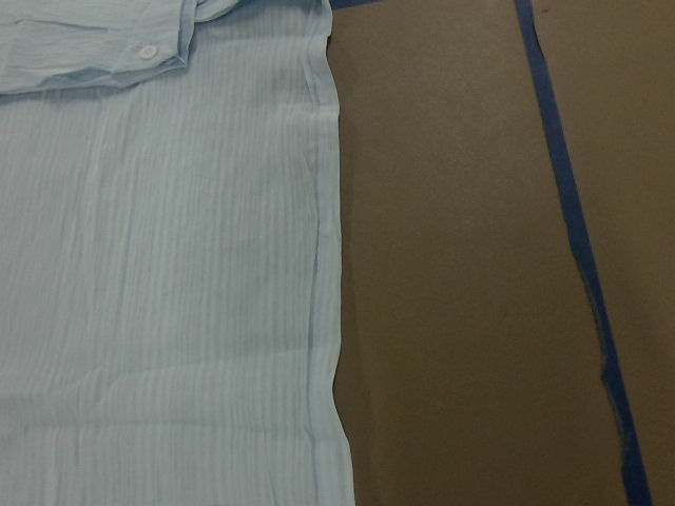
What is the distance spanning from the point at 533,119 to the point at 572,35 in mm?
62

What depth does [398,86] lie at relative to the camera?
0.983ft

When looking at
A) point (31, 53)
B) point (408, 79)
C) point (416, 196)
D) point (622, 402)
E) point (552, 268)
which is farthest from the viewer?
point (31, 53)

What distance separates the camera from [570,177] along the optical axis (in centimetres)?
26.2

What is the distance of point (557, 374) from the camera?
233 mm

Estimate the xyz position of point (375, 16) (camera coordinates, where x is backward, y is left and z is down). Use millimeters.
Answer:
(-320, -24, -154)

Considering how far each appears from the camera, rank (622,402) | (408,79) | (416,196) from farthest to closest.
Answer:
(408,79)
(416,196)
(622,402)

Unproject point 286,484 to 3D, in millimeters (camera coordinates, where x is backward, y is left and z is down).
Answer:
(-236, 25, 113)

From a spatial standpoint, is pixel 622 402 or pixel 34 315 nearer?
pixel 622 402

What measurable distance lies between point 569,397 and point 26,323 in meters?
0.302

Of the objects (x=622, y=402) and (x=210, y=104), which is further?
(x=210, y=104)

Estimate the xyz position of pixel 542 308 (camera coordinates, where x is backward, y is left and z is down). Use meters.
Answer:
(-0.244, -0.102, 0.028)

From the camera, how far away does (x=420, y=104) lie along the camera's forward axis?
29.3 cm

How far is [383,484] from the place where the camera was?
0.757ft

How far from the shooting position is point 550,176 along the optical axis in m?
0.265

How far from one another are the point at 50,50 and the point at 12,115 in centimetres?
5.6

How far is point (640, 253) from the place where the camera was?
24.4cm

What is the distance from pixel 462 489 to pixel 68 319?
0.235m

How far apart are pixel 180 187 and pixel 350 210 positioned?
10.8 centimetres

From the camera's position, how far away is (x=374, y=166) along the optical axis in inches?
11.23

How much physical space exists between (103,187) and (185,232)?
0.068 meters

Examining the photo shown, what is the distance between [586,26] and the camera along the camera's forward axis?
290mm
